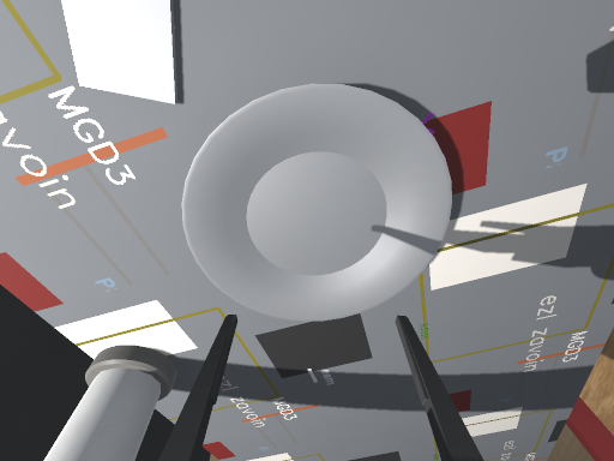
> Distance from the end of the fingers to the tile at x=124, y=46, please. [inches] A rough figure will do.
7 inches
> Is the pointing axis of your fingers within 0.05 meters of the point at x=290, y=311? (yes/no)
no
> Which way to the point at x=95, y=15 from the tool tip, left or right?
left
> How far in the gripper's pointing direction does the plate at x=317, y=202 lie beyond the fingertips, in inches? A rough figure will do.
4 inches
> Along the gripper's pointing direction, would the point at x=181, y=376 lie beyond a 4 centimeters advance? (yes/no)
yes
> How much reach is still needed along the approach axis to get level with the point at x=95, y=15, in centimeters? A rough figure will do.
10 centimeters
